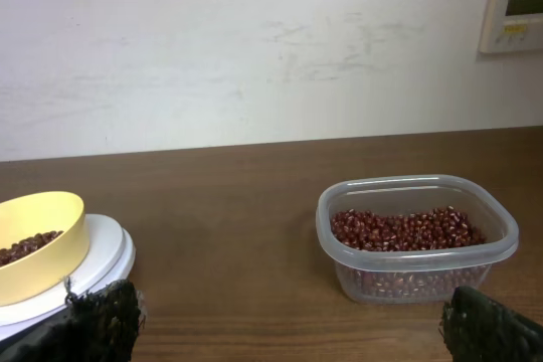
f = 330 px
Prompt: How far must you still advance to be level with the white scale at (105, 266)?
Response: approx. 17.3 cm

Prompt: How far must you still advance to be level with the pale yellow bowl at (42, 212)?
Response: approx. 21.8 cm

Prompt: Right or left: which way to slide the gripper toward the pale yellow bowl?
Response: left

